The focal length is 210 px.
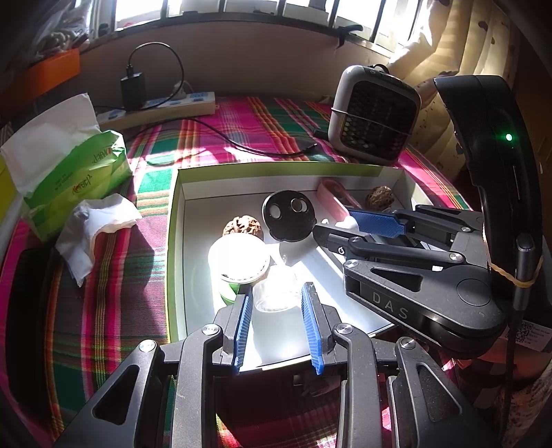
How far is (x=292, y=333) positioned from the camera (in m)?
0.123

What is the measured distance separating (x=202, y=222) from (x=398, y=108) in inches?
10.58

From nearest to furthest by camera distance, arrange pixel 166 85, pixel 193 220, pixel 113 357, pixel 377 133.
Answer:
pixel 113 357 → pixel 193 220 → pixel 377 133 → pixel 166 85

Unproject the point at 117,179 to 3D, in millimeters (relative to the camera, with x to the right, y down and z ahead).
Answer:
(-164, -57, 172)

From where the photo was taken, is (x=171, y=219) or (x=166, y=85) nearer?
(x=171, y=219)

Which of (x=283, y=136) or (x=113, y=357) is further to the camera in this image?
(x=283, y=136)

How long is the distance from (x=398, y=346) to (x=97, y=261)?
204mm

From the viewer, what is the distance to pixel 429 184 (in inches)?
11.32

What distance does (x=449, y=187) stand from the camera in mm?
305

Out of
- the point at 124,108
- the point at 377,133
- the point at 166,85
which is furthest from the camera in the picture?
the point at 166,85

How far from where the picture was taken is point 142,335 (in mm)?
106

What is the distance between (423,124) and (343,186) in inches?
25.58

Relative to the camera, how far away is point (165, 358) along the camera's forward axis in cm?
6.1

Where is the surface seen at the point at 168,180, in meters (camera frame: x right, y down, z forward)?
(-0.110, -0.056, 0.194)

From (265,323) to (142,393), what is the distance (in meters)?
0.091

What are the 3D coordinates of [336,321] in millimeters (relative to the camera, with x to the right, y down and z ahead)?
(26, 37, 82)

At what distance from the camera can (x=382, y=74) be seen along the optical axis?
0.186m

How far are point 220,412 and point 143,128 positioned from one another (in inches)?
15.13

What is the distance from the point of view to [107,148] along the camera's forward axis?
15.7 centimetres

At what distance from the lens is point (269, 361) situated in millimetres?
110

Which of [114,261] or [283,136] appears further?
[283,136]

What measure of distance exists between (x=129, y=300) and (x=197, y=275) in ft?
0.180

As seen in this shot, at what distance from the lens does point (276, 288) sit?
4.41 inches
